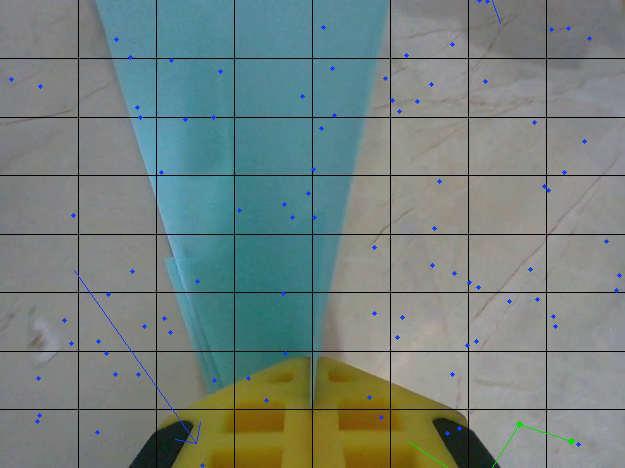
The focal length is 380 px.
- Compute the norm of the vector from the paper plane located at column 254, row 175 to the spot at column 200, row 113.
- 22 mm.
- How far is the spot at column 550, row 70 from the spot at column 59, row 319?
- 186 mm.
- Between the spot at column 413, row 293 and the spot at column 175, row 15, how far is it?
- 104 mm.
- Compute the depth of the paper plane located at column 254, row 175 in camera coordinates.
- 103 mm.
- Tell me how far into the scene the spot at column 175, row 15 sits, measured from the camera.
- 106 mm.
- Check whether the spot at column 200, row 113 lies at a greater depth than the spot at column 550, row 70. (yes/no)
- No.
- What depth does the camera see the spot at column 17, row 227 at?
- 85 mm.
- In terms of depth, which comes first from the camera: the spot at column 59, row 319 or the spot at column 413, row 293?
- The spot at column 59, row 319.
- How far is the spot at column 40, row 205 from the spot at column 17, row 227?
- 7 mm.
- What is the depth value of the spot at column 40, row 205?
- 87 mm.
